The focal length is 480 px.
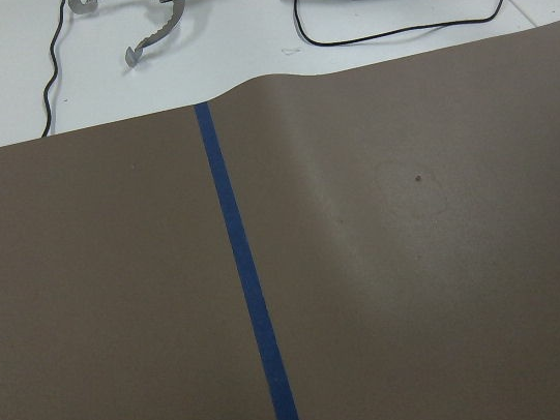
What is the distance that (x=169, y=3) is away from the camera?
62.4cm

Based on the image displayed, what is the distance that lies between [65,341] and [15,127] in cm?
33.5

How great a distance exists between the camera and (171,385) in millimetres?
242

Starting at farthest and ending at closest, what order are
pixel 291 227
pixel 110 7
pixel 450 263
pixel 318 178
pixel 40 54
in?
pixel 110 7 > pixel 40 54 > pixel 318 178 > pixel 291 227 > pixel 450 263

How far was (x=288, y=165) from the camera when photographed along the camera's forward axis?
0.322 m

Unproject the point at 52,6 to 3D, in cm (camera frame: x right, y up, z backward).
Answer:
(-29.3, 26.2, -63.8)

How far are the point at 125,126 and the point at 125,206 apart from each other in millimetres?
72

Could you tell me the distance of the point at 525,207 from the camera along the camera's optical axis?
0.958ft

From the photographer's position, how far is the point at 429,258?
0.903 ft

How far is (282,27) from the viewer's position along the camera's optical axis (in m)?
0.588

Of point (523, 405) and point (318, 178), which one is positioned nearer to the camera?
point (523, 405)

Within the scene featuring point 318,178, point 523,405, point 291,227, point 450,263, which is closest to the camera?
point 523,405

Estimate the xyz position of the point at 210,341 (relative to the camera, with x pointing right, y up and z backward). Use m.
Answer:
(-0.037, -0.070, -0.254)

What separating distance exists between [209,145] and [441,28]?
14.94 inches

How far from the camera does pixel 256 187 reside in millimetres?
312

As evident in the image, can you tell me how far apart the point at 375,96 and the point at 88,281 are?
0.232 metres

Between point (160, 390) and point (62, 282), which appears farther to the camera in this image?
point (62, 282)

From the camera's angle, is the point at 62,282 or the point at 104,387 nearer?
the point at 104,387

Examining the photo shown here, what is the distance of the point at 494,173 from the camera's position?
309 millimetres

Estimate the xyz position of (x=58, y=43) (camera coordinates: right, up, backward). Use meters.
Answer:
(-0.265, 0.199, -0.591)

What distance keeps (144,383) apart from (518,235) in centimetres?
22.5

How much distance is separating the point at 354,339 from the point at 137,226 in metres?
0.149

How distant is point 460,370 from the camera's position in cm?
23.7
